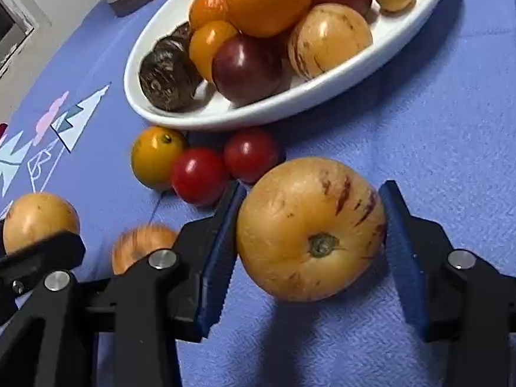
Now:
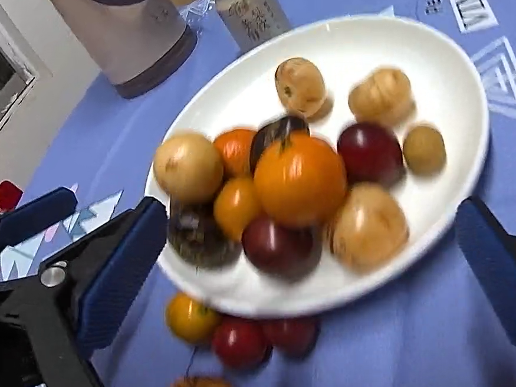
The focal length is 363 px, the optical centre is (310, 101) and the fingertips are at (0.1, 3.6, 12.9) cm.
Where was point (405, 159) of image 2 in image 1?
out of view
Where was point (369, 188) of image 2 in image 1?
[336, 6]
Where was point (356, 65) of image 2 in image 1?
out of view
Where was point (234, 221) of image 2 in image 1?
[207, 54]
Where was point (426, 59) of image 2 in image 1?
out of view
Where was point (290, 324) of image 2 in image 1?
[252, 145]
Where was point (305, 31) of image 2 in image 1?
out of view
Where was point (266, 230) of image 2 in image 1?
[235, 48]
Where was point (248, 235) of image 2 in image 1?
[218, 57]
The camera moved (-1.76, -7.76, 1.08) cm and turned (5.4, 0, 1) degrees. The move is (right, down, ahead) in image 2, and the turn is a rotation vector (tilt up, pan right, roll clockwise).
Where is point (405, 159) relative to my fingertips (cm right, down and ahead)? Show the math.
Same point in image 1: out of view, so can't triangulate
Estimated depth ≈ 20.6 cm
Right of the camera ≈ 5.6 cm
Down from the camera ≈ 3.4 cm
Offset = (right, down, depth) - fingertips = (5.6, 3.4, 20.6) - (0.1, 3.6, 12.9) = (5.5, -0.2, 7.7) cm
Between the fingers? no
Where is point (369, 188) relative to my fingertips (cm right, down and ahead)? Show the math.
Same point in image 1: (336, 6)
Lens distortion: small
Without the rotation = (336, 6) rotated by (-5.4, 0, -1) degrees = (334, 41)
Parallax in y = 41 - 188 = -147 px
Pixels from centre = 41 - 101 = -60 px
Depth = (focal length * move down - pixels from centre * move ahead) / parallax = (363 * (-7.76) - (-60) * 1.08) / (-147) = (-2816.88 - (-64.8)) / (-147) = -2752.08 / (-147) = 18.7 cm
Right of the camera ≈ 3.1 cm
Down from the camera ≈ 4.7 cm
Offset = (right, down, depth) - fingertips = (3.1, 4.7, 18.7) - (0.1, 3.6, 12.9) = (3.0, 1.1, 5.8) cm
Between the fingers? no
